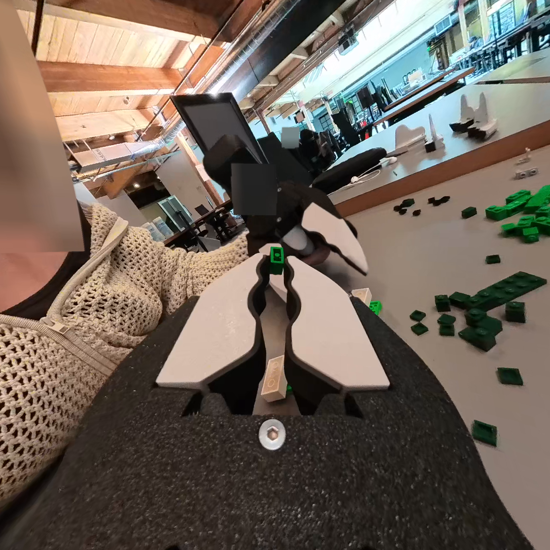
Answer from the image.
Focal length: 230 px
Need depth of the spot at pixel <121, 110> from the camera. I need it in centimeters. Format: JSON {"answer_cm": 457.8}
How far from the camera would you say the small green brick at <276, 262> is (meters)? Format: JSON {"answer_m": 0.134}
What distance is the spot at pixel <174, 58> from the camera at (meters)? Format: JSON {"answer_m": 4.224}
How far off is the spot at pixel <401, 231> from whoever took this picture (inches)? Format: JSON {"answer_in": 11.7}
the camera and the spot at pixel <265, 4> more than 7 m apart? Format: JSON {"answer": false}
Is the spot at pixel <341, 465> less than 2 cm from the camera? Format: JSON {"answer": false}
